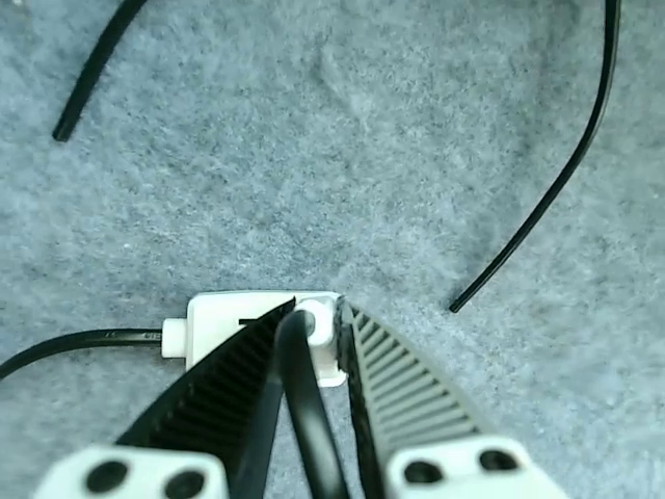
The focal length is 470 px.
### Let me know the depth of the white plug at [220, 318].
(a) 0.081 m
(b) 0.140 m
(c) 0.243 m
b

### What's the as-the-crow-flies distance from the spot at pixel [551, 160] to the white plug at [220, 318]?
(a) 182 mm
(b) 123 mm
b

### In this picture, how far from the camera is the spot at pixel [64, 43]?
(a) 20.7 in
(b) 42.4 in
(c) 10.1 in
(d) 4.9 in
d

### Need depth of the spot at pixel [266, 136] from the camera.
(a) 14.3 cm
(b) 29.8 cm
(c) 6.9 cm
a

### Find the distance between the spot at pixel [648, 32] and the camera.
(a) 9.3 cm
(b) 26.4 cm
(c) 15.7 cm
c

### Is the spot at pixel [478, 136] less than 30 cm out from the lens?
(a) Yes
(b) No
a

